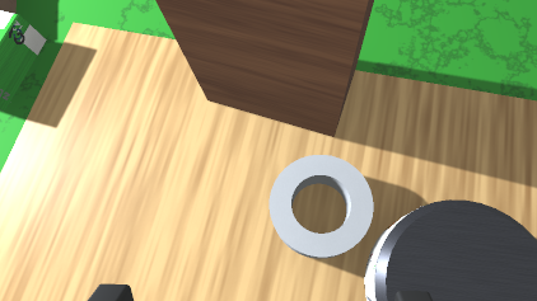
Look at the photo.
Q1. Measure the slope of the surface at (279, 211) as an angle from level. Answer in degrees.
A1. 0°

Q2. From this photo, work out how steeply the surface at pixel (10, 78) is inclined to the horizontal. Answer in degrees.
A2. 90°

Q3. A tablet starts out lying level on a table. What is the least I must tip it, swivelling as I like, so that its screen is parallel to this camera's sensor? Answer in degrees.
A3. 21°

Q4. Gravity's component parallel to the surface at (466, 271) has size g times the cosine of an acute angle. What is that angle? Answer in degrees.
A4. 90°

